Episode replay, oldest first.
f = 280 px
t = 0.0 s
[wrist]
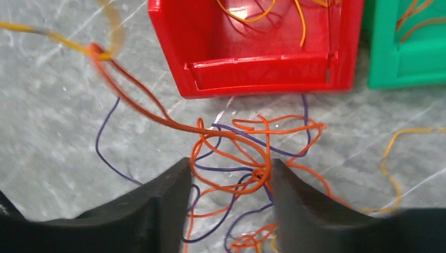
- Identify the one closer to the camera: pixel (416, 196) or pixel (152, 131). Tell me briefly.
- Looks like pixel (416, 196).
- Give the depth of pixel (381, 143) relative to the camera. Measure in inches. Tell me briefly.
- Pixel (381, 143) sits about 7.4 inches away.
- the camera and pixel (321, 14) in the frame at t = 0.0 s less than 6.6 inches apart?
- No.
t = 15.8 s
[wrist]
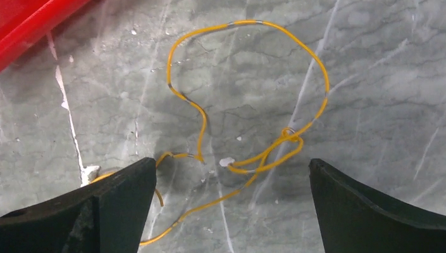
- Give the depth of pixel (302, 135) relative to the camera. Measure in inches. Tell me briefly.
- The camera is 5.7 inches from pixel (302, 135).
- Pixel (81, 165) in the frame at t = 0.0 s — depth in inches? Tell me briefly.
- Depth: 10.2 inches.
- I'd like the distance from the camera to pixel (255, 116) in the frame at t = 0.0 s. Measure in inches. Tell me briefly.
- It's 8.6 inches away.
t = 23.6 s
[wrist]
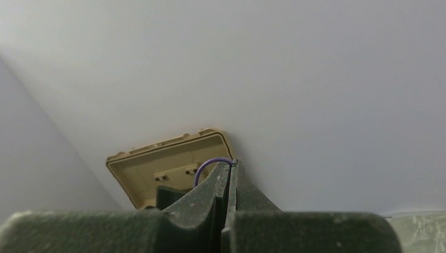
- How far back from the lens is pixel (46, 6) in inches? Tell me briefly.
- Roughly 29.0 inches from the viewpoint.
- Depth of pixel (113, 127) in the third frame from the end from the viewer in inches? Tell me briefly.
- The depth is 10.0 inches.
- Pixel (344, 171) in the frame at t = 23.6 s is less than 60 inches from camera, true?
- Yes.
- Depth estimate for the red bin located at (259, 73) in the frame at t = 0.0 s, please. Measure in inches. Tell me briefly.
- Estimated at 7.1 inches.
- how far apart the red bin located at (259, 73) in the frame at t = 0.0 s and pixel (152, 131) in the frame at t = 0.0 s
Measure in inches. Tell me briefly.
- About 4.4 inches.
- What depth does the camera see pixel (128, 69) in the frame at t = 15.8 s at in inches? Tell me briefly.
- Maybe 5.7 inches.
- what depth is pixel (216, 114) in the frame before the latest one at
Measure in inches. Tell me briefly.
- Depth: 5.8 inches.
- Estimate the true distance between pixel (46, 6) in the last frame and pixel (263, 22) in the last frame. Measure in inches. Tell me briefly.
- About 22.3 inches apart.
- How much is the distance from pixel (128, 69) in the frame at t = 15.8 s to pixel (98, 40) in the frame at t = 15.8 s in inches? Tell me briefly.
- The distance is about 0.8 inches.
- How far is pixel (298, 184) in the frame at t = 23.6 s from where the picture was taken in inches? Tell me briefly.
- 31.7 inches or so.
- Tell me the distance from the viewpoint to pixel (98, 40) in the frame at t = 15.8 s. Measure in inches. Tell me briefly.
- Pixel (98, 40) in the frame at t = 15.8 s sits about 5.6 inches away.
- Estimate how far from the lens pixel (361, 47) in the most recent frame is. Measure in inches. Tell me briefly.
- Its depth is about 22.4 inches.
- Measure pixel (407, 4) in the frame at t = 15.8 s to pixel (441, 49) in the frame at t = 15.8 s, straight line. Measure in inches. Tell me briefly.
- ~1.1 inches
